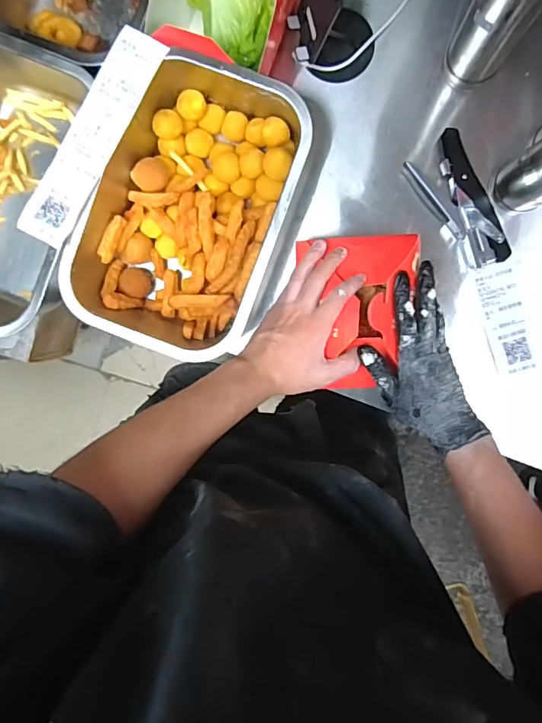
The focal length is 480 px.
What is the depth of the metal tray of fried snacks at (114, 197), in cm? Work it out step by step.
Edge pixels: (254, 72), (143, 348)
Actual size ≈ 34.4 cm
Apparent size = √((254 − 143)² + (348 − 72)²) = 297 px
Distance from the camera = focal length × actual size / apparent size = 480 × 34.4 / 297 = 55.6 cm
